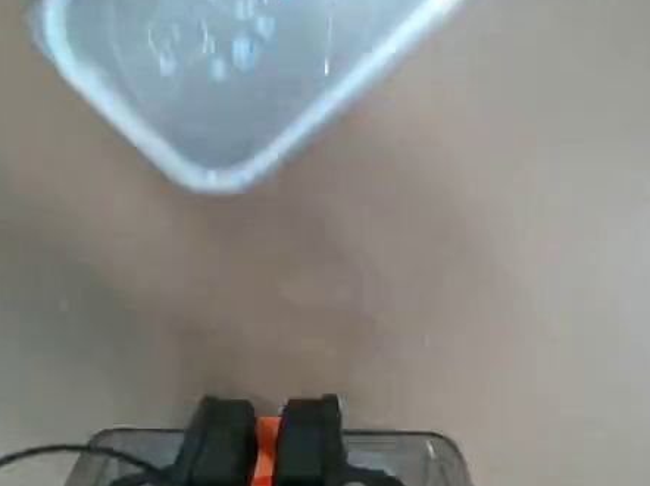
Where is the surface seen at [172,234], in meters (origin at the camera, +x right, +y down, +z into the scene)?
(-0.072, -0.004, 0.268)

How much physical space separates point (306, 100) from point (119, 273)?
0.125 m

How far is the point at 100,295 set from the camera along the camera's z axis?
0.922ft

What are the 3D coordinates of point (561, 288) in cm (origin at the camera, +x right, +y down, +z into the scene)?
(11.8, 2.3, 28.8)

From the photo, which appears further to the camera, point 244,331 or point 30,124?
point 244,331

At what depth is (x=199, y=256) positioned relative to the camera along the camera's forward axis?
27.4cm

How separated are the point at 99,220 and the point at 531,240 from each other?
20.6 cm

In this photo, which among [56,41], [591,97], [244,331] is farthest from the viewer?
[244,331]

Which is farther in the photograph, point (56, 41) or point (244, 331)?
point (244, 331)

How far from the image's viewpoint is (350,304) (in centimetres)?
28.8

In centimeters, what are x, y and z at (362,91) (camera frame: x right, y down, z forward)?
(1.6, -6.4, 24.2)

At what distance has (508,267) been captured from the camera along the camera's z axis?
28.2 centimetres

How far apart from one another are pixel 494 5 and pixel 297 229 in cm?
12.7

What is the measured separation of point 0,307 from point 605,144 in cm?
30.1

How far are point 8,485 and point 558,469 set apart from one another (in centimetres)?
33.2

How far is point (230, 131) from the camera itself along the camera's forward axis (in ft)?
0.811

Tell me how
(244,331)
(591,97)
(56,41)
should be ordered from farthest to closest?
(244,331) > (591,97) > (56,41)

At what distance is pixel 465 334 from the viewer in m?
0.298

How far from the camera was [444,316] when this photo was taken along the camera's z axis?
0.293 meters

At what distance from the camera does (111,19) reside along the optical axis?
0.742 feet

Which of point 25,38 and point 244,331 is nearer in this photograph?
point 25,38

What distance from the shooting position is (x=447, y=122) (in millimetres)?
250

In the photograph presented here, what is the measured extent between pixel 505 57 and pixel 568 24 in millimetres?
28
